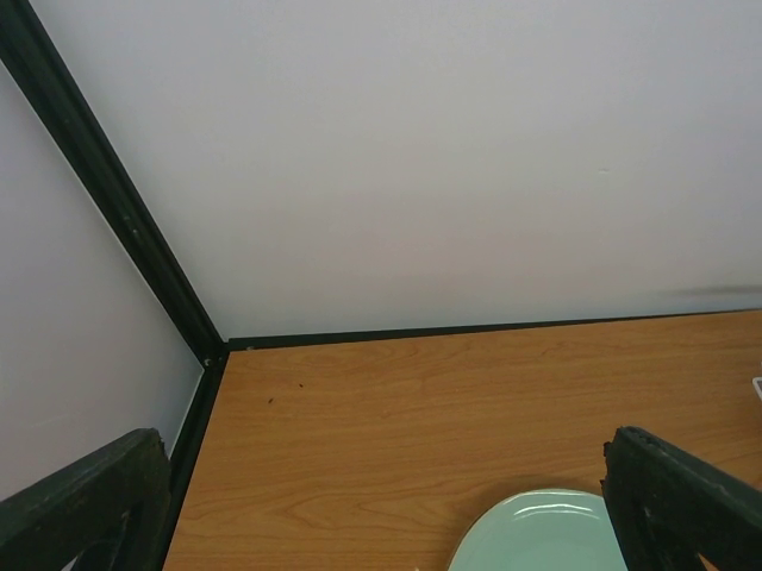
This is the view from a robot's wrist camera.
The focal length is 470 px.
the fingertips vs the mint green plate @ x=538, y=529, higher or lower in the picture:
Higher.
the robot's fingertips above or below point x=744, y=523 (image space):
Above.
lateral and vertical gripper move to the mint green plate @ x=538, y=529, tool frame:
Right by 5.1 inches; down by 10.6 inches.
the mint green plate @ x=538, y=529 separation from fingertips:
13.9 inches.
